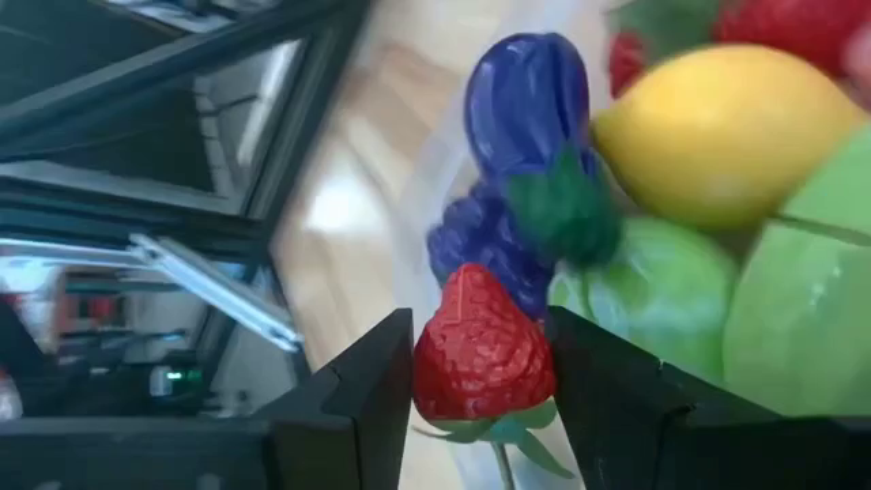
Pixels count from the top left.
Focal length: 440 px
**Question:** Scanning the image left to right, which of the lemon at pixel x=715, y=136 or the red strawberry at pixel x=485, y=376 would the arm reach last?
**Answer:** the lemon

**Question:** Pushing the lemon in a straight line until it touches the red strawberry at pixel x=485, y=376: which way does the lemon travel in the camera's view, right or left?
**Answer:** left

